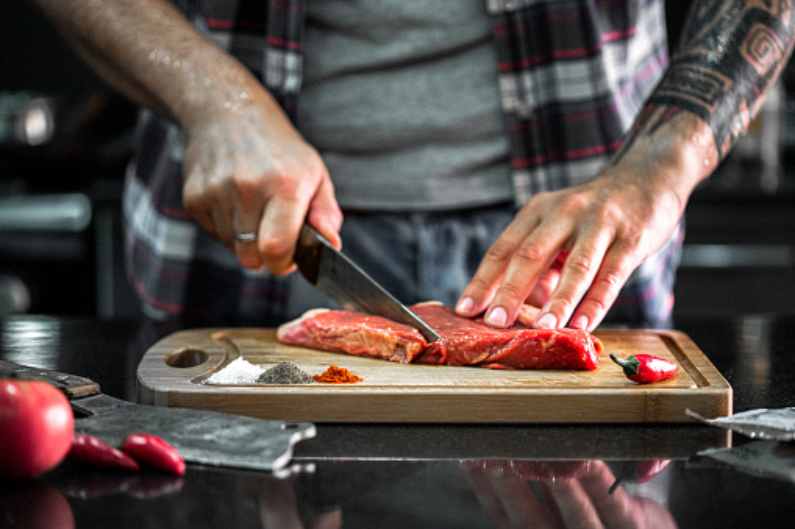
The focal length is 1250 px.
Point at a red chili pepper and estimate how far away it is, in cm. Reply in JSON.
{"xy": [99, 453], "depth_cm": 66.9}
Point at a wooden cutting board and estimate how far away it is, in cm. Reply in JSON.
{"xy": [428, 386], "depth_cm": 78.4}
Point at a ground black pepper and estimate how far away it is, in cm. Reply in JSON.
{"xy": [285, 375], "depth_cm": 79.2}
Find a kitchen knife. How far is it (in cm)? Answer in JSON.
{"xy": [350, 283], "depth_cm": 95.7}
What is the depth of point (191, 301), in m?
1.15
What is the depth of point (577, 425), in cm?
76.8
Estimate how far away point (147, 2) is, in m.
1.03
